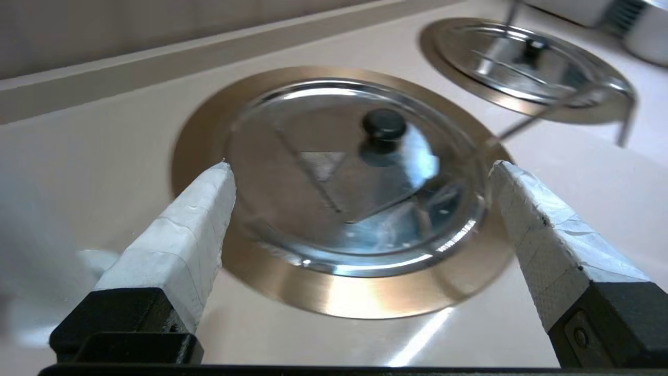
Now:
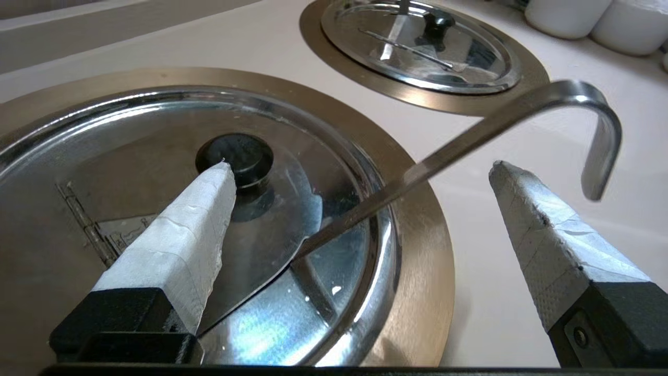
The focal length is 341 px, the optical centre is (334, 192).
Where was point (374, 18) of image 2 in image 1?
[477, 39]
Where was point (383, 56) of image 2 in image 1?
[483, 69]
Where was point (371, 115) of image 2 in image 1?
[473, 112]
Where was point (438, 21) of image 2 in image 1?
[536, 44]
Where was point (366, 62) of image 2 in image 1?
[469, 73]
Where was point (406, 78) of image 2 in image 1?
[502, 88]
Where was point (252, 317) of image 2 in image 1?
[395, 214]
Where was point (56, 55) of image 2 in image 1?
[261, 52]
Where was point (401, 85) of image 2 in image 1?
[498, 93]
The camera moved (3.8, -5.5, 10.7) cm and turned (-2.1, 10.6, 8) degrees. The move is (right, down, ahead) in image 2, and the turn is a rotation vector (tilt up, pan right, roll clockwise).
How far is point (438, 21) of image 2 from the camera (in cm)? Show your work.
Same point in image 1: (536, 44)
Lens distortion: small
With the camera's turn undone = (536, 44) rotated by (2.1, -10.6, -8) degrees = (440, 21)
Disparity in x = 440 - 438 = 2 px, too small to triangulate
Depth ≈ 42.2 cm
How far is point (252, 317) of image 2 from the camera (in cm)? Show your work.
Same point in image 1: (395, 214)
Lens distortion: small
With the camera's turn undone = (395, 214) rotated by (2.1, -10.6, -8) degrees = (333, 197)
Disparity in y = 197 - 317 = -120 px
Pixels from centre = 197 - 192 = 5 px
Depth = (focal length * move down - pixels from centre * move ahead) / disparity = (341 * (-5.5) - 5 * 10.7) / (-120) = (-1875.5 - 53.5) / (-120) = -1929 / (-120) = 16.1 cm
